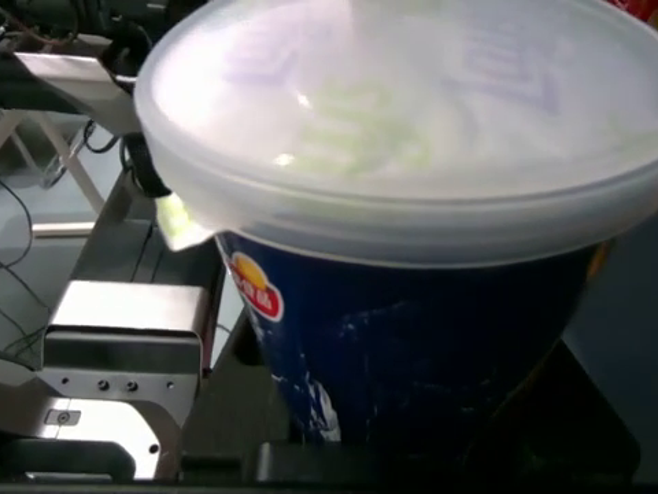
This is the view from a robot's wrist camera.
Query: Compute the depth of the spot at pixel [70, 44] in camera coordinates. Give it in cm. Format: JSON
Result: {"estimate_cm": 38.4}
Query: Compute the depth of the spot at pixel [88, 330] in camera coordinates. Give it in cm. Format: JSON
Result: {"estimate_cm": 41.8}
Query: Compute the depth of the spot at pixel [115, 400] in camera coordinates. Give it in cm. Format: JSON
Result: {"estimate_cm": 40.3}
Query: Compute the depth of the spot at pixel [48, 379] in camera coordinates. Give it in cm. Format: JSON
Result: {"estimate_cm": 41.0}
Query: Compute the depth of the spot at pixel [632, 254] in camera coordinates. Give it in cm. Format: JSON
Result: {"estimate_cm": 35.5}
